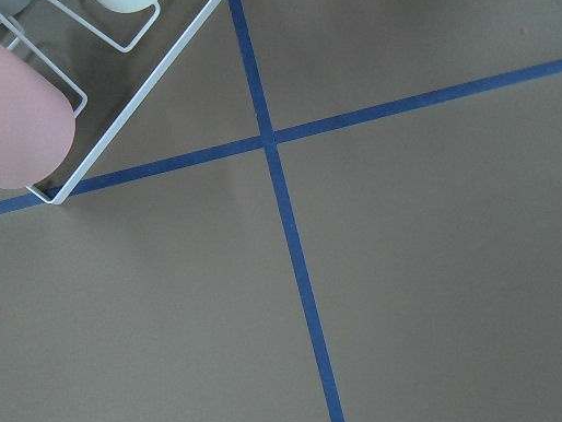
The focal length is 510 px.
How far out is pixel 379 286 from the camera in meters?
0.382

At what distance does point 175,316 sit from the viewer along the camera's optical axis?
15.13 inches

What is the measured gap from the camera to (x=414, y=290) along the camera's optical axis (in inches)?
14.99

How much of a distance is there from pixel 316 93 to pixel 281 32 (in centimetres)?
5.5

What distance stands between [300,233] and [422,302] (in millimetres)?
105

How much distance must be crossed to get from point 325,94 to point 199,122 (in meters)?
0.099

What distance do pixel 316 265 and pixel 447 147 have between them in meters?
0.133

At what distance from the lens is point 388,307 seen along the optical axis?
380 mm

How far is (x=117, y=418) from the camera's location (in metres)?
0.381

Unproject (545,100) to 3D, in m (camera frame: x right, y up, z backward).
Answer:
(0.198, 0.083, -0.387)

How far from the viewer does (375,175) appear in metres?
0.387

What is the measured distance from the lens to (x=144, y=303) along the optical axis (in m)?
0.386

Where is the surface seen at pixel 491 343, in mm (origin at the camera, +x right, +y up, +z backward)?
(156, -98, -377)

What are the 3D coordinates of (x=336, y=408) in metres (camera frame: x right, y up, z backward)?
(0.041, -0.147, -0.377)

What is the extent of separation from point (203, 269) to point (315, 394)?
126 mm

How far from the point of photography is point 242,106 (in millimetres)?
393

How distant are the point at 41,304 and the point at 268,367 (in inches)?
7.17

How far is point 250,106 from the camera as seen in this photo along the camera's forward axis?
15.46 inches
